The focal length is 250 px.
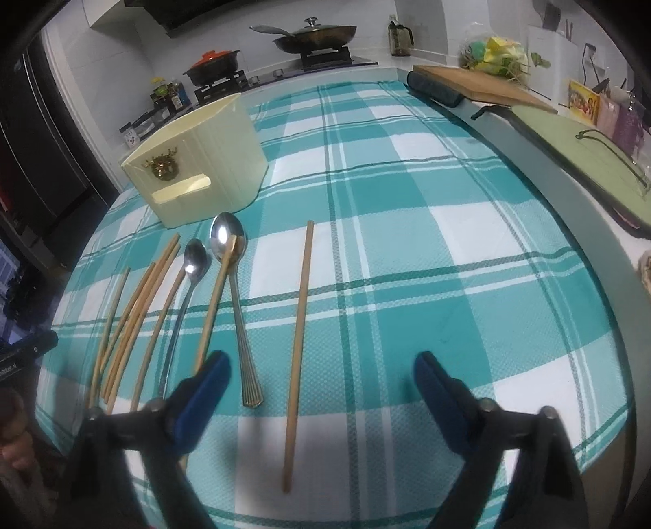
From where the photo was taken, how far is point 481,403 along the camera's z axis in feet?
0.221

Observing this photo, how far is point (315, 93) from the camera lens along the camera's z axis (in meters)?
0.564

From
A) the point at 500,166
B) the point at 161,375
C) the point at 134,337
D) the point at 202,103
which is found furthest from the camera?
the point at 202,103

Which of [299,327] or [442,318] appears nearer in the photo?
[442,318]

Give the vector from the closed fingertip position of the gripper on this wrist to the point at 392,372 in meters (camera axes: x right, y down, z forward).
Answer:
(0.046, 0.023, 0.022)

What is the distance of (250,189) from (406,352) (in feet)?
0.824

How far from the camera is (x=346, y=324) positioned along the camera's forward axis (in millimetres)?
178

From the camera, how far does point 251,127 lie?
279 millimetres

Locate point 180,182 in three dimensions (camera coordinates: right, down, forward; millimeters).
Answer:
(-166, -117, 244)

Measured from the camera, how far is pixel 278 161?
34.6cm

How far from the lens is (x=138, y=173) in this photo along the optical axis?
0.224 metres

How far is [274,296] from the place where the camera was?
20.7 cm

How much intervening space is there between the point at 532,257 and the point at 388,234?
14.4 cm

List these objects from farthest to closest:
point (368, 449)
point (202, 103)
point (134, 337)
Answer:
point (202, 103)
point (134, 337)
point (368, 449)

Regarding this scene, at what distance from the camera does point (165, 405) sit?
65 millimetres

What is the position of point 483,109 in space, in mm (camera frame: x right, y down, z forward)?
(234, -248, 237)

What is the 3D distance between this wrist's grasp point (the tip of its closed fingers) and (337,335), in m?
0.047

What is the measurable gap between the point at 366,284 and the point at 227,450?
0.165 m

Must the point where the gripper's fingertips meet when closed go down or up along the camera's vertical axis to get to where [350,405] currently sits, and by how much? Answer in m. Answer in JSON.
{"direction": "down", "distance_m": 0.042}

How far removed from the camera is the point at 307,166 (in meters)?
0.316

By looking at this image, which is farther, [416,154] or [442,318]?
[416,154]

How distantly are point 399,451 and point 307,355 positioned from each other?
0.092 metres

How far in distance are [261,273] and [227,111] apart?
0.189 meters

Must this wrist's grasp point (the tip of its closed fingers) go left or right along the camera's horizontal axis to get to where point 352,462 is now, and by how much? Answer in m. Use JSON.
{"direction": "right", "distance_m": 0.018}

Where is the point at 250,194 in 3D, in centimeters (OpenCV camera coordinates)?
(-8.7, -10.7, 28.7)

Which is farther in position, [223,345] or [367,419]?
[223,345]

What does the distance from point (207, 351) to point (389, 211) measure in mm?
211
